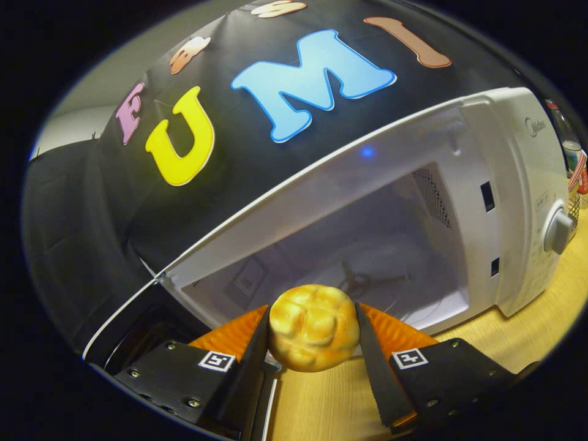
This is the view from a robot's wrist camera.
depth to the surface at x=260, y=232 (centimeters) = 13.2
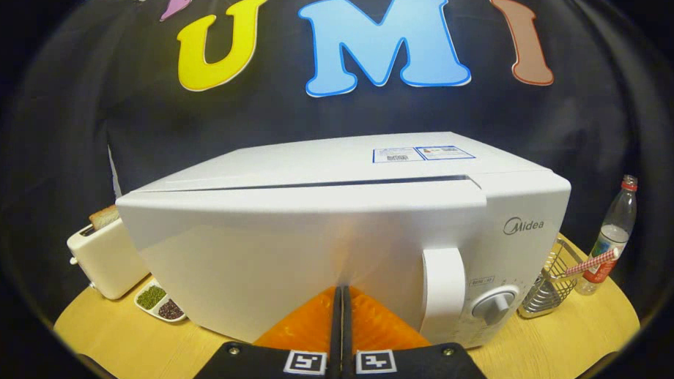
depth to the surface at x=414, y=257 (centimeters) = 12.1
